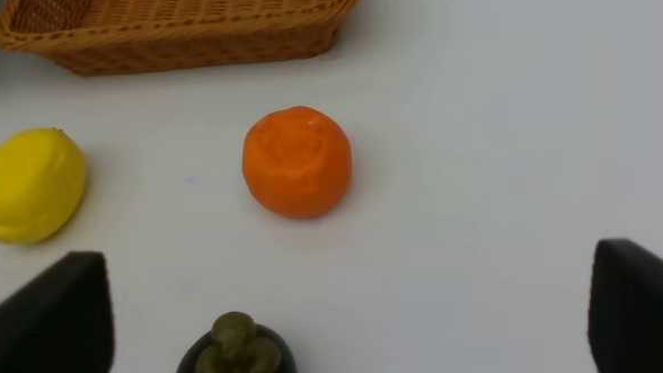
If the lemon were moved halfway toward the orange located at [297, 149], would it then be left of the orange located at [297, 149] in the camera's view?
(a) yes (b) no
a
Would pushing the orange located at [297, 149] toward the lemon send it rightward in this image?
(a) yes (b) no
b
